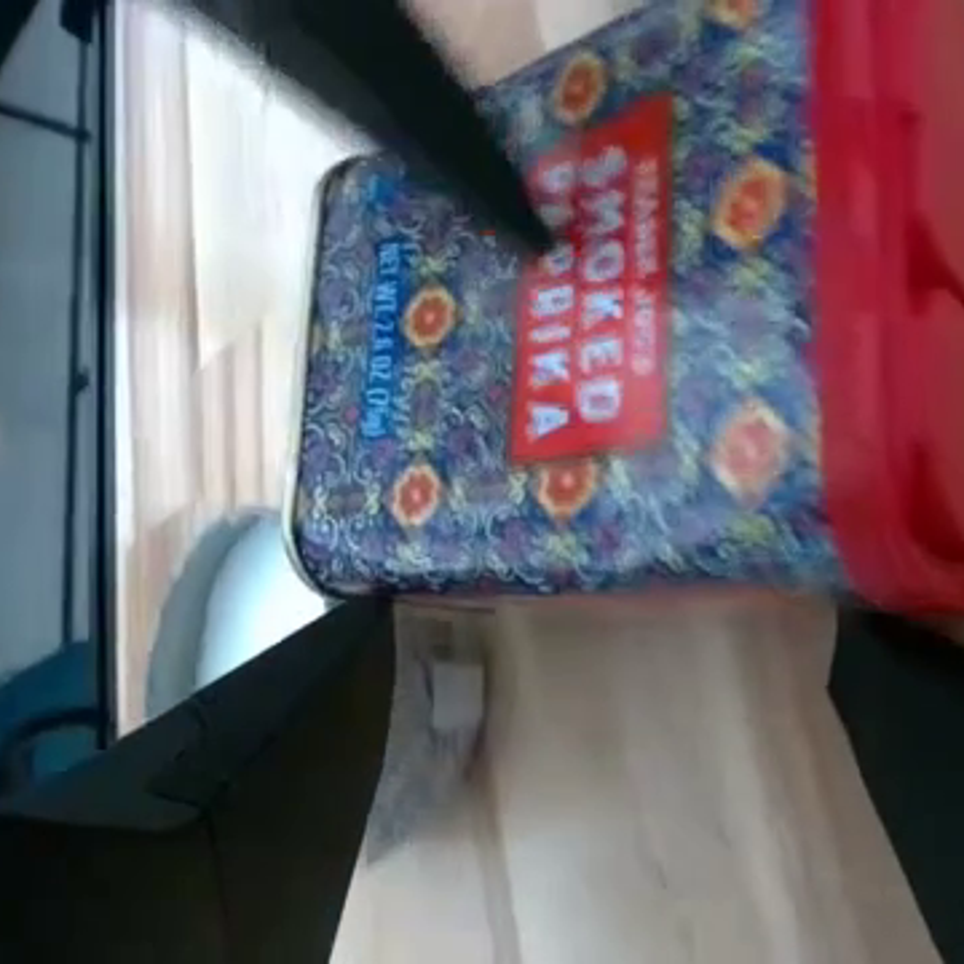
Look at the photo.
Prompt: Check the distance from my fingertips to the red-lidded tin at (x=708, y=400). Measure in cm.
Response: Estimated at 4 centimeters.

